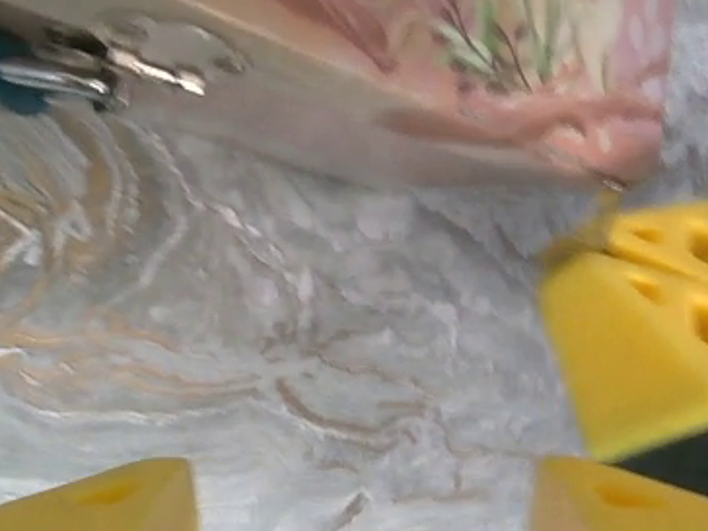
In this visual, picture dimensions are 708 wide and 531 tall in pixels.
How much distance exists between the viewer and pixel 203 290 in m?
0.197

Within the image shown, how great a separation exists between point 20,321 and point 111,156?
0.140 feet

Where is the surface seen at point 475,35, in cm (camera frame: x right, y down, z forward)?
(2.1, -4.1, 13.3)

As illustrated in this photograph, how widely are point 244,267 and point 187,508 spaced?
0.115 metres

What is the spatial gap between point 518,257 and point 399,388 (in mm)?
72

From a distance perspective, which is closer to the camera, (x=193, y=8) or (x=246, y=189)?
(x=193, y=8)

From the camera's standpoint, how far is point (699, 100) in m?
0.375

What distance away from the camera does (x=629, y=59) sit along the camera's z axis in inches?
6.55

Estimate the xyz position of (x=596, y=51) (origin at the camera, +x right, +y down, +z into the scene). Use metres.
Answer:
(0.051, -0.045, 0.158)

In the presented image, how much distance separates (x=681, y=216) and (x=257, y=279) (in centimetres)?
10.8

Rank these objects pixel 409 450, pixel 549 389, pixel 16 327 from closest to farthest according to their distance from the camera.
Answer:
pixel 16 327
pixel 409 450
pixel 549 389

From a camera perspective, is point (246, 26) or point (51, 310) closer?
point (246, 26)

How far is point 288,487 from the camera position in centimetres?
21.9

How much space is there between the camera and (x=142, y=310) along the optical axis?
0.612ft

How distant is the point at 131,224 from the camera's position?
18.3cm

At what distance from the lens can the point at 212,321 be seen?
20.0 cm

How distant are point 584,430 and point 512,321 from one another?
0.134 metres

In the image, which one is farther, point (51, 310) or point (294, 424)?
point (294, 424)

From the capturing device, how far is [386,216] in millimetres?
238

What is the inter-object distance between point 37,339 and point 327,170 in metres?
0.088

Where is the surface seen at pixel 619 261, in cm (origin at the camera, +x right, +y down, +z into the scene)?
(5.0, -0.1, 14.3)

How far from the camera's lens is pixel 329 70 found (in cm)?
11.4

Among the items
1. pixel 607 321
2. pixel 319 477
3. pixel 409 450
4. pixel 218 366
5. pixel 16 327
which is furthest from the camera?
pixel 409 450
